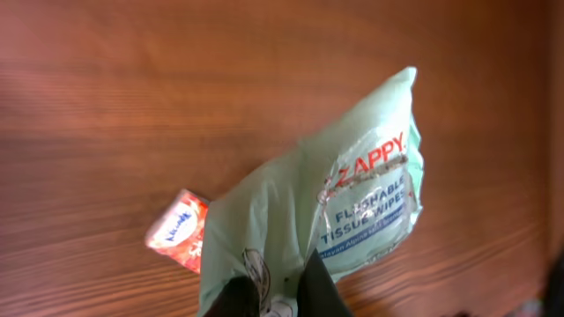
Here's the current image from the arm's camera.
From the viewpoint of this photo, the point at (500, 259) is 57 cm away.
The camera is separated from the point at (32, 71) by 22 cm.
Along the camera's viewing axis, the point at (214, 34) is 28 cm out.
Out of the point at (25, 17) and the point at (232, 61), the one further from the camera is the point at (232, 61).
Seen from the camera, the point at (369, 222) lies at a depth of 9 cm.
